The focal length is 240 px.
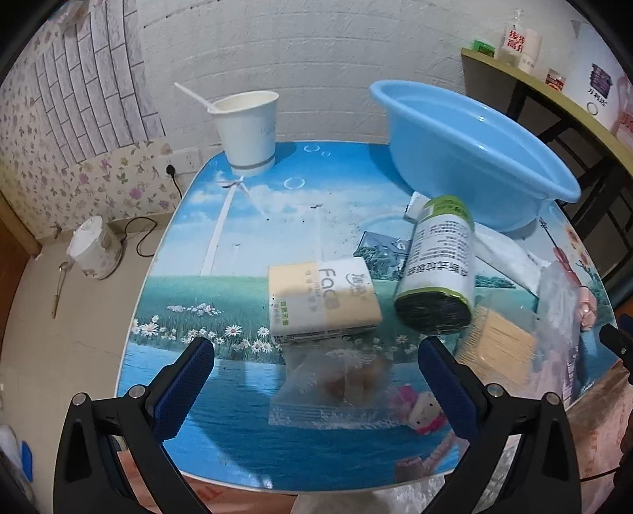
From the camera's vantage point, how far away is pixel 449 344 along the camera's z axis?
141 mm

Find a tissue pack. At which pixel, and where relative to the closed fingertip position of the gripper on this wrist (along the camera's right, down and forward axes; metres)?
(323, 303), offset (0.004, -0.015, 0.005)

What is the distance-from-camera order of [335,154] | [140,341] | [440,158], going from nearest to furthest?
[140,341], [440,158], [335,154]

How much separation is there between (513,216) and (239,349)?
0.25 metres

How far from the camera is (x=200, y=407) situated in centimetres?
11.8

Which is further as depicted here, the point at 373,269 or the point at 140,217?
the point at 140,217

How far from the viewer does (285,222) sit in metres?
0.20

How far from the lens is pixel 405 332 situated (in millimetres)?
148

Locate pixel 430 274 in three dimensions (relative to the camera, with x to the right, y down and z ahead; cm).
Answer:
(6.2, 0.4, 12.2)

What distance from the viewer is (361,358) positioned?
11.2cm

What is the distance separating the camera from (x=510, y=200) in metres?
0.15

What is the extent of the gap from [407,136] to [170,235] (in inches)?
9.18

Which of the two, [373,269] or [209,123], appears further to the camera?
[209,123]

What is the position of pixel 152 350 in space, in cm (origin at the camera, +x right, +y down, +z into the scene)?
(-11.5, 5.8, 13.6)

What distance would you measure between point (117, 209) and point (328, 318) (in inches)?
46.55

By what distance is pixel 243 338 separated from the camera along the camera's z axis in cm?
14.5

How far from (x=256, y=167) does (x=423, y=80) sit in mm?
599

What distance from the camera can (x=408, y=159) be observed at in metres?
0.20
